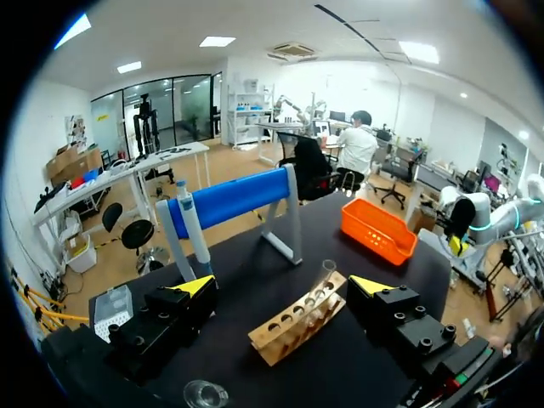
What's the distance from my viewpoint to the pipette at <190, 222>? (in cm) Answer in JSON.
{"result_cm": 25.8}

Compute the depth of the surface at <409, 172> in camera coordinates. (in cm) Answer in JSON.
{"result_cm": 206.6}

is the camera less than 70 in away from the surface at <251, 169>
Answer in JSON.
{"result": false}

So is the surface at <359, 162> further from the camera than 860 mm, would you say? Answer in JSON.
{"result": true}

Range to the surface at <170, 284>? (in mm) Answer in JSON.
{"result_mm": 402}

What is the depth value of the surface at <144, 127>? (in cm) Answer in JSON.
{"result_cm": 198.2}

